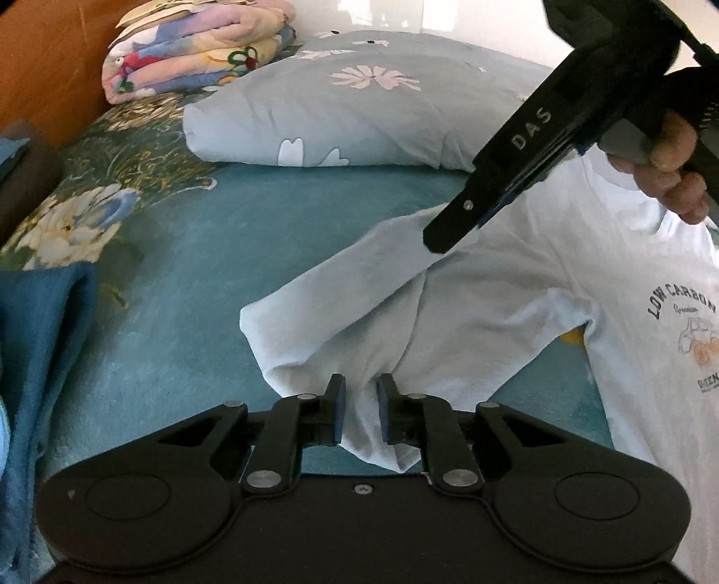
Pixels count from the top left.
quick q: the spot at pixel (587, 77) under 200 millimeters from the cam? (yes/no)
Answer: Yes
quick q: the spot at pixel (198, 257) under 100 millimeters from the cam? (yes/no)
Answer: No
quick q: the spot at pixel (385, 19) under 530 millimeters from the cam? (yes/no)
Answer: No
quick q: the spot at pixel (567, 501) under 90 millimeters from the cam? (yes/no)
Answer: Yes
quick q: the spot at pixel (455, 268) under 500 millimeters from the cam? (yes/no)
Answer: Yes
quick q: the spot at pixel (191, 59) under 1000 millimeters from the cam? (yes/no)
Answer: Yes
